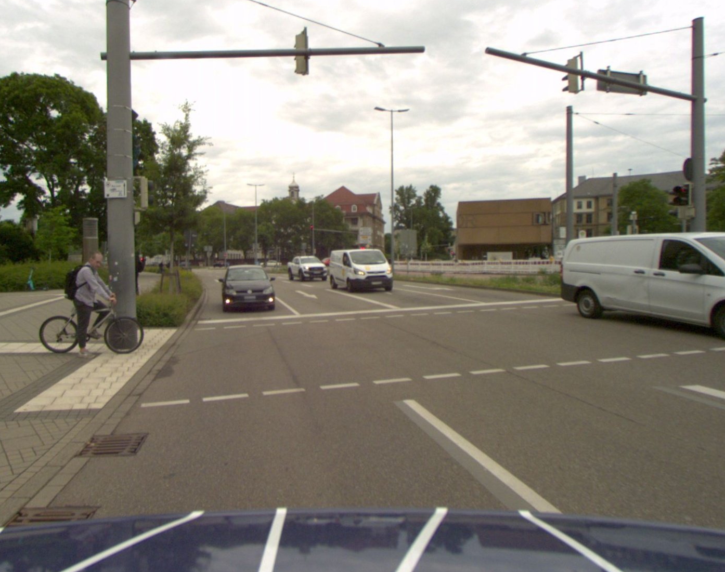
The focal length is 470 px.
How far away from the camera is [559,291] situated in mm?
12806

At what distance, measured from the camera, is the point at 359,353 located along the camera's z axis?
28.2ft

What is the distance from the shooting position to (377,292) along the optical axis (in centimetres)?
2194

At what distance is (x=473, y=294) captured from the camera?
19766 mm

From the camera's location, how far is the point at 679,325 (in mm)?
9762

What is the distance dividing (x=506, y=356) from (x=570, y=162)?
14.0 m

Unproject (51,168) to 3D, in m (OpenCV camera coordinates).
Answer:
(-26.80, -10.12, 36.45)

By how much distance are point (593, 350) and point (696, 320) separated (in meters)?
2.03

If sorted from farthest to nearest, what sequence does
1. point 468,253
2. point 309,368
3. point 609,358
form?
point 468,253, point 609,358, point 309,368

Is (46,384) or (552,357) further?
(552,357)

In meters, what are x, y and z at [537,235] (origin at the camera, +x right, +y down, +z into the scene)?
(17.58, -5.34, 53.41)

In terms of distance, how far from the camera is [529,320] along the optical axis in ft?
41.4

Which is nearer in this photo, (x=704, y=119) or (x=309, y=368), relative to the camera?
(x=309, y=368)

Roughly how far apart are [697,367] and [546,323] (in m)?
4.16

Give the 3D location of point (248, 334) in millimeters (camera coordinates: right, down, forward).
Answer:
(-2709, 1125, 10702)

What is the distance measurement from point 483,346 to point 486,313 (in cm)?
510

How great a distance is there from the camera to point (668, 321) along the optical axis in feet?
32.7

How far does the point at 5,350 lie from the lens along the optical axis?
7.69 meters

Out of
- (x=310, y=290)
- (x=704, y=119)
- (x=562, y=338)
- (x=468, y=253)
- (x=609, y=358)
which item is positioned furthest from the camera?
(x=468, y=253)

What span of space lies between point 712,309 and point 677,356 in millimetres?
1304

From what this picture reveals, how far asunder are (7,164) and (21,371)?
5330cm

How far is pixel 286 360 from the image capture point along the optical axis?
8042 millimetres
